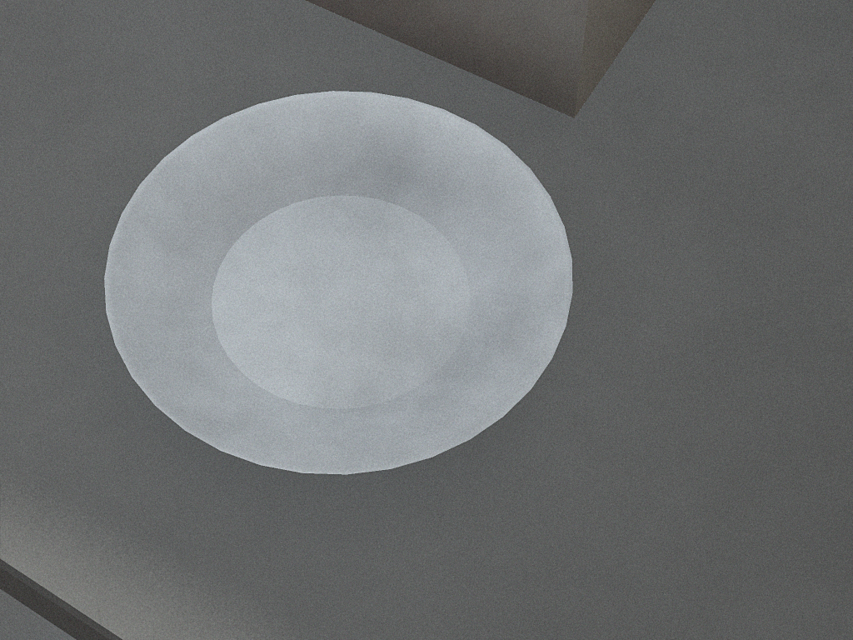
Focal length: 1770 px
the plate at x=338, y=282 distance to camera - 69 cm
the surface at x=396, y=332 depth from viewpoint - 68 cm
range the surface at x=284, y=338 to the plate at x=338, y=282 - 3 cm
the surface at x=323, y=424 depth (from camera) - 65 cm
the surface at x=491, y=256 camera depth - 69 cm
